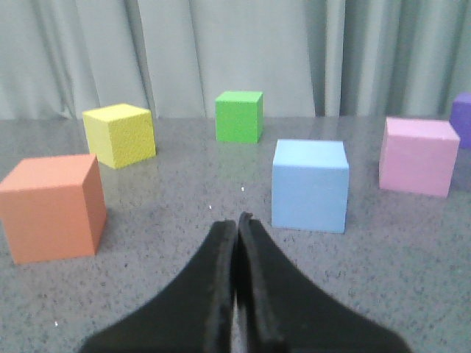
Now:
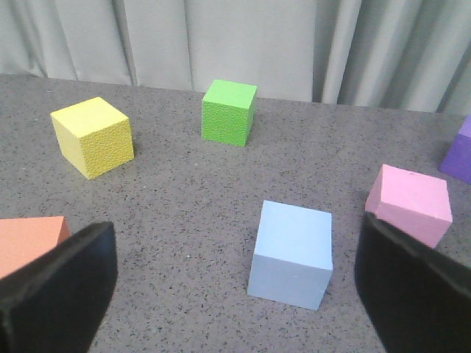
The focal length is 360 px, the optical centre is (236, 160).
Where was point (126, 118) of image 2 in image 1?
[148, 112]
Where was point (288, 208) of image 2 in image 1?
[301, 144]
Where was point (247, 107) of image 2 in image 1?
[255, 102]
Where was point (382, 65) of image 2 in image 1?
[374, 75]
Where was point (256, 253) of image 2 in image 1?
[275, 165]
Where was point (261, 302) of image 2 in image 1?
[287, 231]
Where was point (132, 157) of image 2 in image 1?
[153, 154]
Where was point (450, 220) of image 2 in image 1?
[457, 139]
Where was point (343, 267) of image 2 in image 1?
[365, 205]
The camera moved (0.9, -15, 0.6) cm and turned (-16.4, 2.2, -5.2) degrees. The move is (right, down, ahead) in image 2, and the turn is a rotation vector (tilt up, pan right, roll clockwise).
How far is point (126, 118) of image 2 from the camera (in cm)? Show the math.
Match in image 1: (148, 112)
Lens distortion: small
Corrected for the turn = (148, 112) rotated by (16.4, -2.2, 5.2) degrees = (135, -11)
Disparity in y = -11 - 118 = -129 px
Pixels from centre = -11 - 160 = -171 px
Depth = (focal length * move down - pixels from centre * move ahead) / disparity = (360 * (-15) - (-171) * 0.6) / (-129) = (-5400 - (-102.6)) / (-129) = -5297.4 / (-129) = 41.1 cm
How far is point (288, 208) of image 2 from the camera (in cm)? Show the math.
Match in image 1: (301, 144)
Lens distortion: small
Corrected for the turn = (301, 144) rotated by (16.4, -2.2, 5.2) degrees = (296, 43)
Disparity in y = 43 - 208 = -165 px
Pixels from centre = 43 - 160 = -117 px
Depth = (focal length * move down - pixels from centre * move ahead) / disparity = (360 * (-15) - (-117) * 0.6) / (-165) = (-5400 - (-70.2)) / (-165) = -5329.8 / (-165) = 32.3 cm
